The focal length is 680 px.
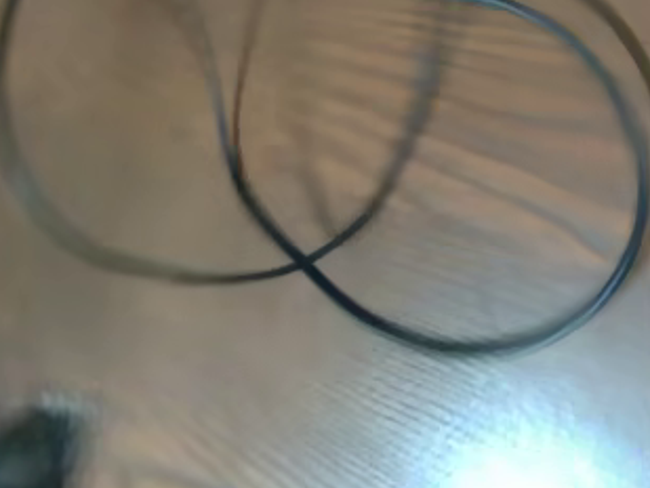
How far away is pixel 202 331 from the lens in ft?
1.331

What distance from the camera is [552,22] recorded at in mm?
277

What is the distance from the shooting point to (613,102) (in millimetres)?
263

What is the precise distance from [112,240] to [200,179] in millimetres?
91

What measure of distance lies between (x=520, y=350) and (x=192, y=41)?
0.264 meters

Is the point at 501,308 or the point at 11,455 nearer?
the point at 11,455

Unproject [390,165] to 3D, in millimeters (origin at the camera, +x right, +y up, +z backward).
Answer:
(32, 38, -327)

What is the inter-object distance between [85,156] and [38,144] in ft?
0.193

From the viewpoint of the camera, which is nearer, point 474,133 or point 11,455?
point 11,455

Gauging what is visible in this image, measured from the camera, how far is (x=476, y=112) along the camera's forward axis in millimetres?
299

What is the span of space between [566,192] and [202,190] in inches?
8.47

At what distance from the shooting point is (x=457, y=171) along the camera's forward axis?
1.000 ft

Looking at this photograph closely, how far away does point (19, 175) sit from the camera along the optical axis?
528mm

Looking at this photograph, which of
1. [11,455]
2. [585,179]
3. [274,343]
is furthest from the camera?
[274,343]

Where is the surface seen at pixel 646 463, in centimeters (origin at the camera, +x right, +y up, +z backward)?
(12.4, -8.4, -25.7)

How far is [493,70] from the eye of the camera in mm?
294

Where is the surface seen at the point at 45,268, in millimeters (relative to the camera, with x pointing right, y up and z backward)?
(-201, -17, -506)

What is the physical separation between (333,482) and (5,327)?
0.319m

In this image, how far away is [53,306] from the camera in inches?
19.68

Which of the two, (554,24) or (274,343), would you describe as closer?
(554,24)

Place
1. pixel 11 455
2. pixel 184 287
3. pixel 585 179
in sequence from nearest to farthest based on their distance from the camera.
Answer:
pixel 11 455
pixel 585 179
pixel 184 287

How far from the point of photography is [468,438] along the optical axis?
0.303m
